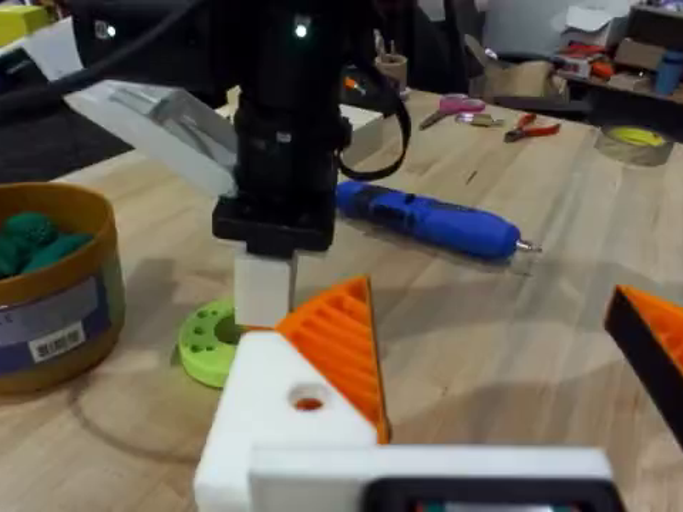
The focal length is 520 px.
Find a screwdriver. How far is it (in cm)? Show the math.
Position in the image: (467, 229)
Edges: (432, 243), (443, 201)
Size in the image = sqrt((443 - 432)**2 + (243 - 201)**2) = 43 px
Actual size ~ 4.3 cm
Depth = focal length * actual size / size in the image = 520 * 4.3 / 43 = 52.0 cm
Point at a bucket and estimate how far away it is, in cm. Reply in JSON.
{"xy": [22, 332], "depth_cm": 31.3}
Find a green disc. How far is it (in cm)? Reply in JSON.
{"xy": [211, 333], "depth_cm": 37.9}
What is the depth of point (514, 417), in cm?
35.8
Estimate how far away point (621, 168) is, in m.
0.748
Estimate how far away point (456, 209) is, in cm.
51.8
